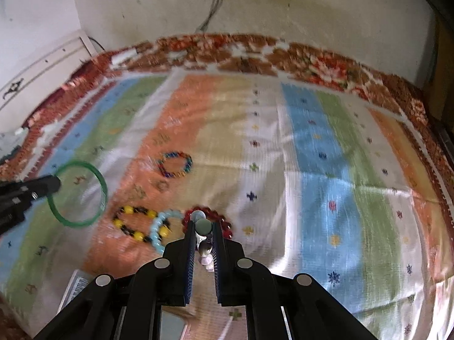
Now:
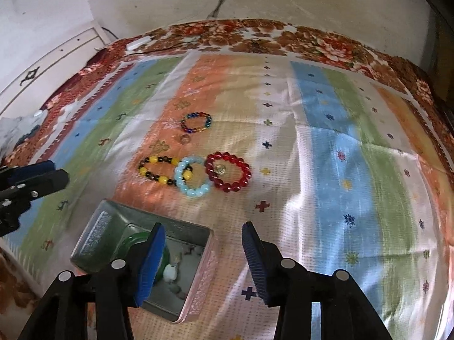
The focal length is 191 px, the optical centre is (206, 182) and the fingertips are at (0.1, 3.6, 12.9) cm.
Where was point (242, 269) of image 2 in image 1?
[220, 335]
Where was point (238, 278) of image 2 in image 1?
out of view
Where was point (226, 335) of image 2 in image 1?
out of view
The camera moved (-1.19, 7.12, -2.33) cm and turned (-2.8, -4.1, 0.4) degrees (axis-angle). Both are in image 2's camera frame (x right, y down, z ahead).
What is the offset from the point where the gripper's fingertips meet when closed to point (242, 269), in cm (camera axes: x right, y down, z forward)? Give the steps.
Same point in image 1: (220, 335)
Lens distortion: too large to triangulate
Depth by eye ~ 20.0 cm
Right of the camera ~ 4.2 cm
Down from the camera ~ 10.0 cm
Offset = (right, down, depth) - fingertips = (4.2, 10.0, 20.0) - (0.1, 3.6, 12.9) = (4.1, 6.4, 7.1) cm
If I closed now, would that point be between the fingertips? no
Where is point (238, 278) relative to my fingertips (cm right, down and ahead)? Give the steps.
Same point in image 1: out of view, so can't triangulate
Depth by eye ~ 19.5 cm
Right of the camera ~ 3.6 cm
Down from the camera ~ 10.9 cm
Offset = (right, down, depth) - fingertips = (3.6, 10.9, 19.5) - (0.1, 3.6, 12.9) = (3.5, 7.3, 6.6) cm
If I closed now, would that point be between the fingertips? no
